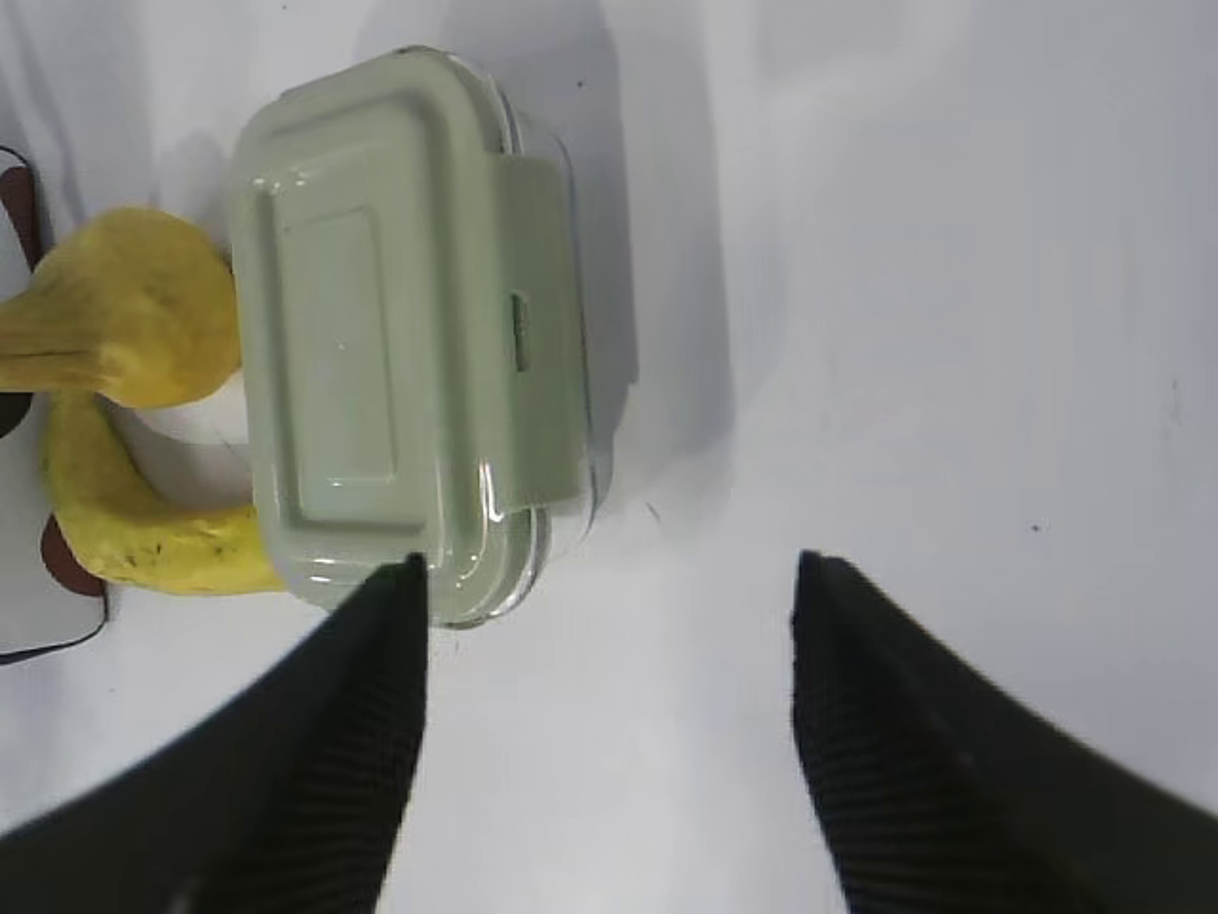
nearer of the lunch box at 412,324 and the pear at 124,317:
The lunch box
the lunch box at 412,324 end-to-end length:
143 millimeters
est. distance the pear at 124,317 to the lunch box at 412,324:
148 millimeters
